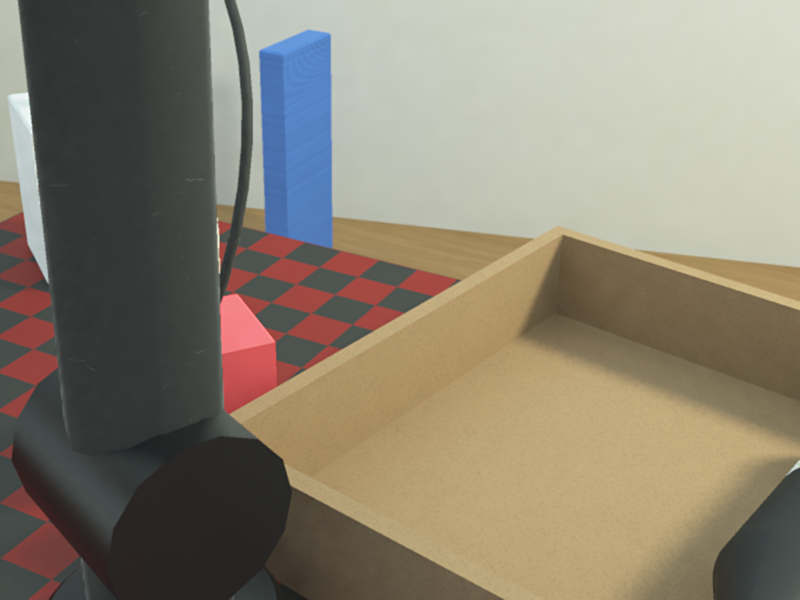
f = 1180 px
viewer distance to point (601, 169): 309 cm
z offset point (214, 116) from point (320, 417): 250 cm
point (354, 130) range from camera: 319 cm
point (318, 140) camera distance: 286 cm
